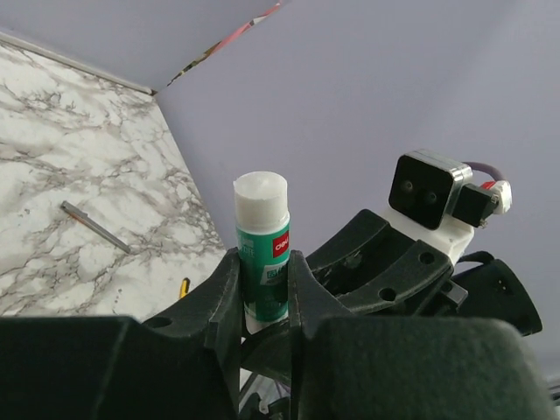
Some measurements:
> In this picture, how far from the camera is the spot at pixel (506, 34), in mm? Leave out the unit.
695
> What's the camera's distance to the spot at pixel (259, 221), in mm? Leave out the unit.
111
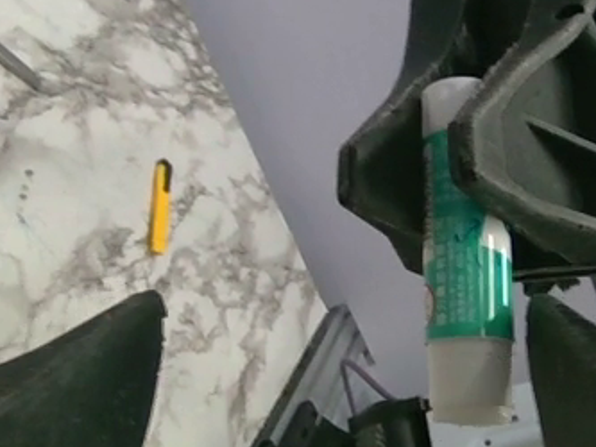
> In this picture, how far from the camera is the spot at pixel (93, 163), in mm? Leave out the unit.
546
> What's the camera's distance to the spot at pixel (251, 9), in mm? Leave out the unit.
811
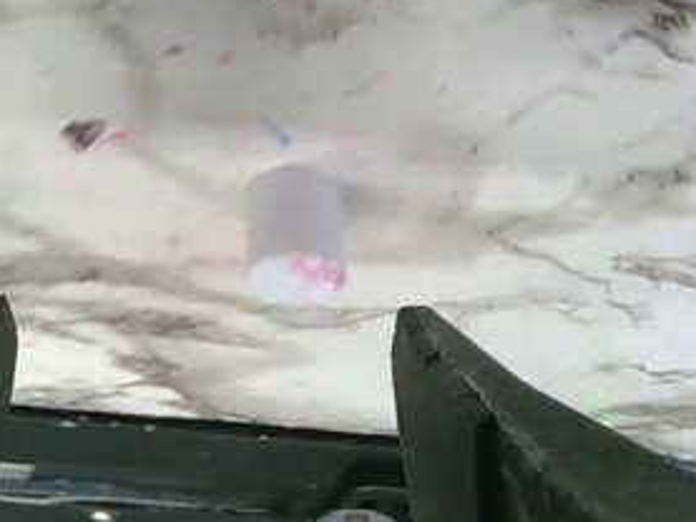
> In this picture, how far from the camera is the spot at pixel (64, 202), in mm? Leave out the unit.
203
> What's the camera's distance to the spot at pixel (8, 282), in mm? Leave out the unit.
232
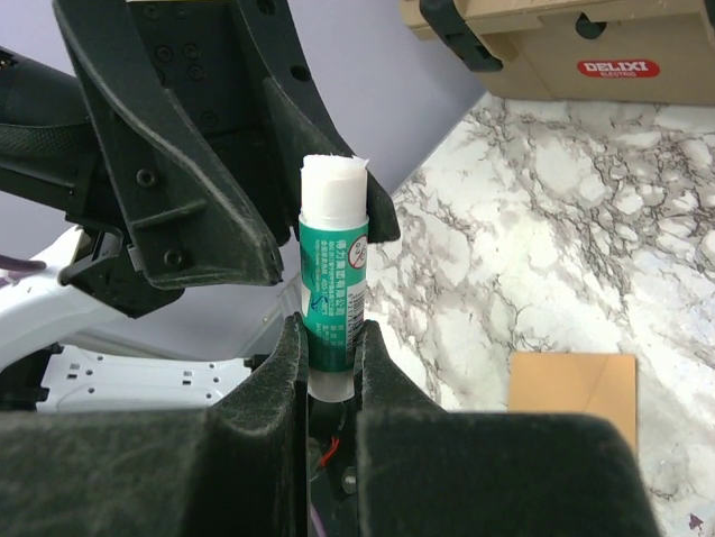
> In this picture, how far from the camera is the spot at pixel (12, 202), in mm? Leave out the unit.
556
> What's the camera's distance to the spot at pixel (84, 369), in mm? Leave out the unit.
422
